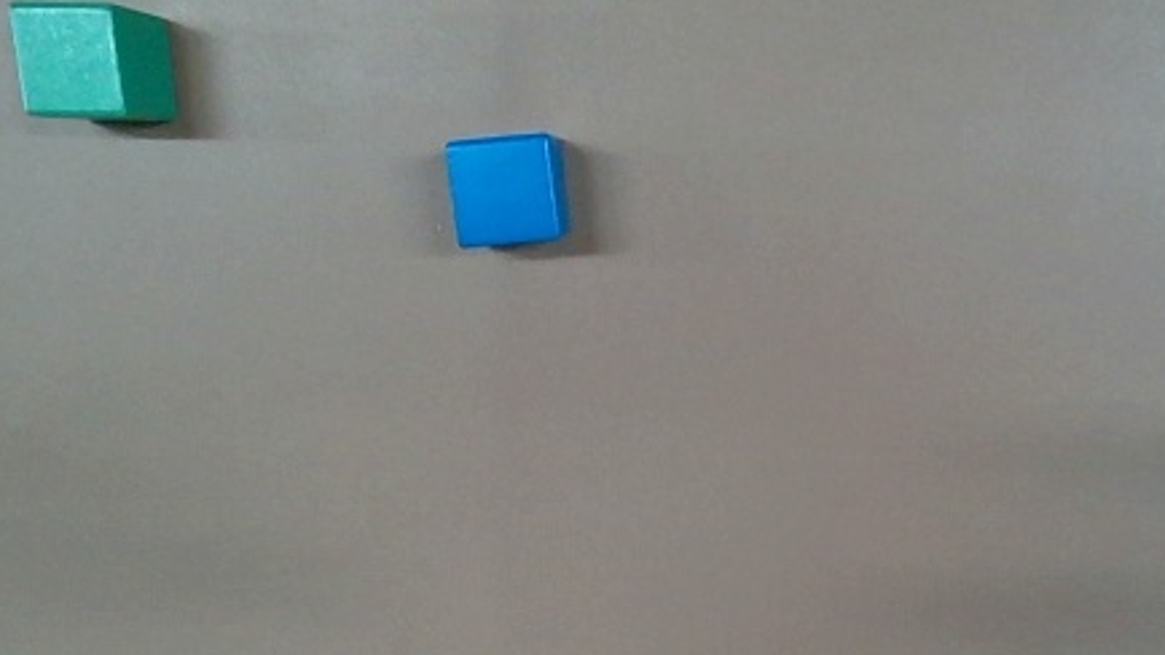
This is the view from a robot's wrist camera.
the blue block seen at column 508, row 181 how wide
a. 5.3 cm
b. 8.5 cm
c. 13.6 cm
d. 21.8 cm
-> a.
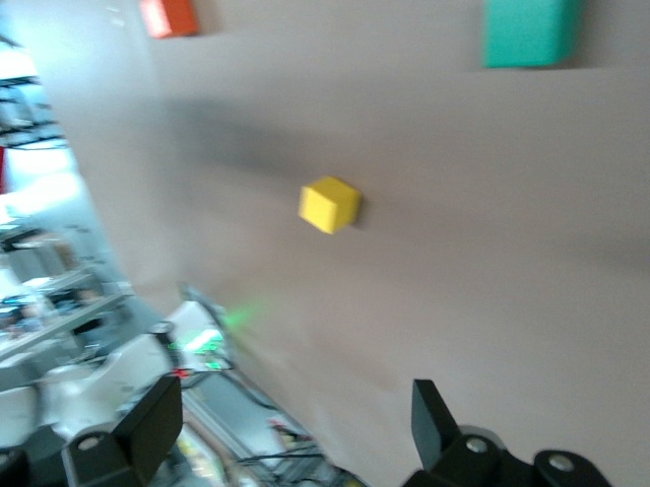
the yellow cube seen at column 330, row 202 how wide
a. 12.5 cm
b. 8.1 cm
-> b.
